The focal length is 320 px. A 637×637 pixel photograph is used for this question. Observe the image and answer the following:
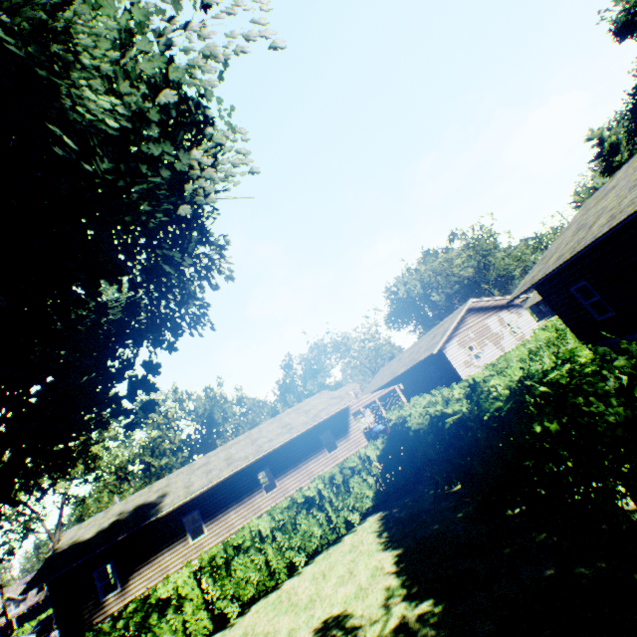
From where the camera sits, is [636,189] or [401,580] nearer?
[401,580]

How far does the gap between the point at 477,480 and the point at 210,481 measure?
17.9m

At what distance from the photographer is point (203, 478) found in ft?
69.5

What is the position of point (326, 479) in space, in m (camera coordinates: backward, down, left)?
(-12.93, 6.53, -0.34)

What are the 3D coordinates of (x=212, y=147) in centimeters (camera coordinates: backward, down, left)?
(-1002, -537, 333)

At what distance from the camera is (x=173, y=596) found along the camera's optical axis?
10430 mm

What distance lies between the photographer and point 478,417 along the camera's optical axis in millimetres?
5688

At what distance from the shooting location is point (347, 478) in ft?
46.0

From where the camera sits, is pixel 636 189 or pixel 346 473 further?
pixel 346 473

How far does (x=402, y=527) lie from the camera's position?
33.5 feet

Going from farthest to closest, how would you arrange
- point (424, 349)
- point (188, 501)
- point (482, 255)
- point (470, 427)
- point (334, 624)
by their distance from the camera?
point (482, 255) → point (424, 349) → point (188, 501) → point (334, 624) → point (470, 427)

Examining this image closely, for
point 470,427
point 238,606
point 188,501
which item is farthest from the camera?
point 188,501

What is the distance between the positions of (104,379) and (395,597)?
11741 mm

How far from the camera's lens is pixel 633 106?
138 ft

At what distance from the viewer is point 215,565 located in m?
11.2

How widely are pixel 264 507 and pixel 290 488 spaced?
1.99 metres

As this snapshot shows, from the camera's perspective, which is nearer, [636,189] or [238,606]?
[636,189]

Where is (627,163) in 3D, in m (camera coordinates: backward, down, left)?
(-13.27, -6.45, -12.88)

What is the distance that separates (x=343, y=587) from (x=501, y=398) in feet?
24.5

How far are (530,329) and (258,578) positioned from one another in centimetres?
2825

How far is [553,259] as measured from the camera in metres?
12.7

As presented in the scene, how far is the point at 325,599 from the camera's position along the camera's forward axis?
864 cm

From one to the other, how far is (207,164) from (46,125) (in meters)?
6.69
